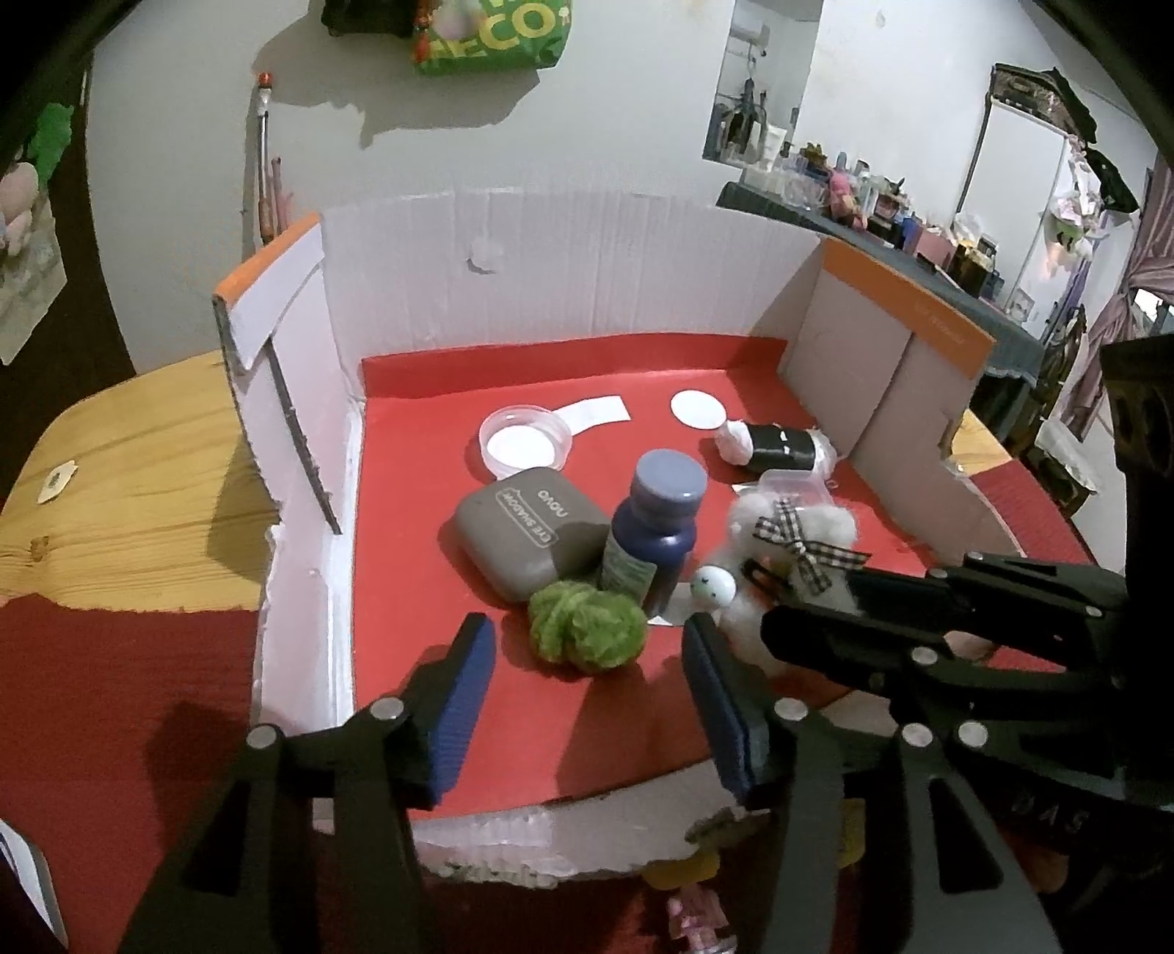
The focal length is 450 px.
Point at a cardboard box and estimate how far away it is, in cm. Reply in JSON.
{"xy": [470, 269], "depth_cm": 18.7}
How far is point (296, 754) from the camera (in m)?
0.06
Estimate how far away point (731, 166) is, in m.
0.98
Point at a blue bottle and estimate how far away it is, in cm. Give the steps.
Position in the image: (654, 525)
Endpoints: (616, 512), (693, 547)
Size in the image = √((693 − 616)² + (547 − 512)²) = 85 px
Real size ≈ 2.5 cm
Distance = focal length × real size / size in the image = 450 × 2.5 / 85 = 13.2 cm
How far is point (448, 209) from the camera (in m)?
0.16
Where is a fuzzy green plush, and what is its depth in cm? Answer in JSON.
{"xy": [585, 627], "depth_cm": 12.2}
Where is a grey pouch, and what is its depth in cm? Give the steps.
Position in the image: (532, 531)
Endpoints: (472, 559), (594, 504)
Size in the image = √((594 − 472)² + (559 − 504)²) = 134 px
Real size ≈ 4.8 cm
Distance = focal length × real size / size in the image = 450 × 4.8 / 134 = 16.1 cm
